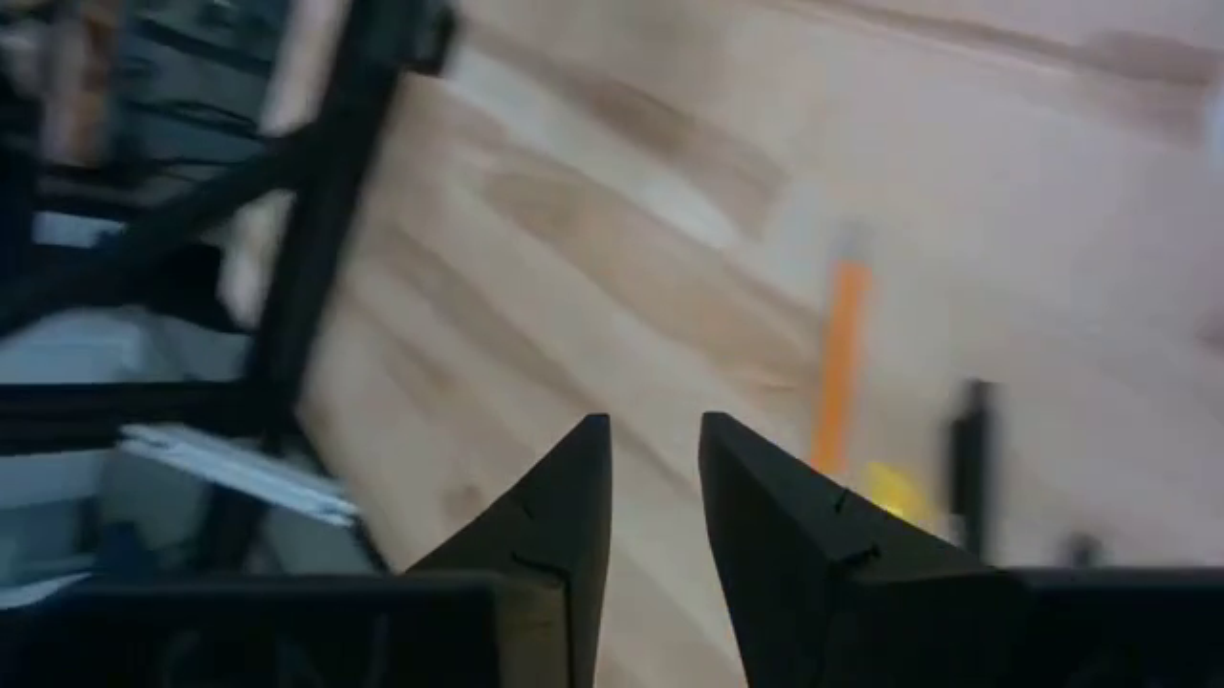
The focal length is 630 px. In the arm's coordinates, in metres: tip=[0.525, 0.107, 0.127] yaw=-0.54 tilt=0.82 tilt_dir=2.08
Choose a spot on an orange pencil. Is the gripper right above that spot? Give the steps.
Orange pencil: pixel (852, 274)
Going straight down, the gripper lands at: (909, 403)
Error right in the picture: about -0.019 m
Error up in the picture: about 0.045 m
Picture right, in the arm's axes = (cos(yaw), sin(yaw)) = (cos(-0.54), sin(-0.54)) = (0.858, -0.514)
Picture up, in the arm's axes = (-sin(yaw), cos(yaw)) = (0.514, 0.858)
Move = error right * picture right + error up * picture up = -0.019 * (0.858, -0.514) + 0.045 * (0.514, 0.858) = (0.007, 0.048) m
New position = tip + move = (0.525, 0.107) + (0.007, 0.048) = (0.532, 0.155) m
Distance to move = sqrt(0.007^2 + 0.048^2) = 0.049 m
Lined up (within 0.02 m)? 0.049 >= 0.02, so no
